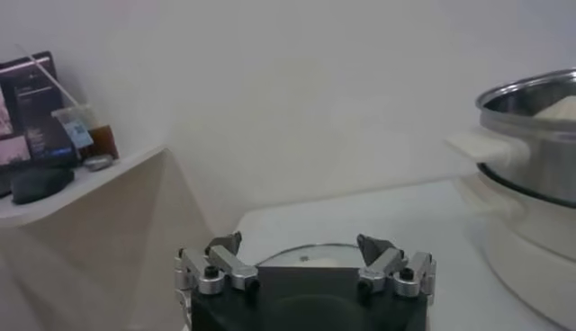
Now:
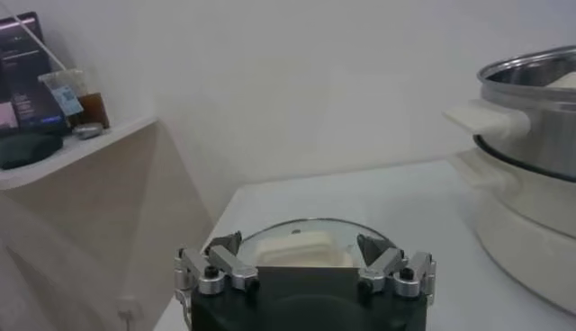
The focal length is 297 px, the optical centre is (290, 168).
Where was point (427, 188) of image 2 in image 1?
[432, 209]
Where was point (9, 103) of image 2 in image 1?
[22, 137]
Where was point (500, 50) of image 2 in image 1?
[497, 72]
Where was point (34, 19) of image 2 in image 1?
[48, 58]
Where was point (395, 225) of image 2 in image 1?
[403, 249]
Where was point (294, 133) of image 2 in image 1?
[299, 158]
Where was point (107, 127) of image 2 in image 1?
[116, 158]
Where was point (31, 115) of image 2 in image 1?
[42, 148]
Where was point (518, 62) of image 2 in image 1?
[515, 87]
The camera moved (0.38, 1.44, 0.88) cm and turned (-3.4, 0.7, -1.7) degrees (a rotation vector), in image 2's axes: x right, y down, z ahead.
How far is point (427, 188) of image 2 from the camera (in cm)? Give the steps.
In image 1: (432, 209)
Lens distortion: small
Corrected for the turn = (432, 209) rotated by (3.4, -0.7, 1.7) degrees = (426, 195)
Shift in y = 195 - 188 = 7 px, too small to triangulate
Depth by eye ≈ 52.7 cm
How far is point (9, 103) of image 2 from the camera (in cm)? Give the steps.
In image 1: (22, 137)
Lens distortion: small
Corrected for the turn = (22, 137) rotated by (3.4, -0.7, 1.7) degrees = (14, 110)
Shift in y = 110 - 103 = 7 px, too small to triangulate
Depth by eye ≈ 65.1 cm
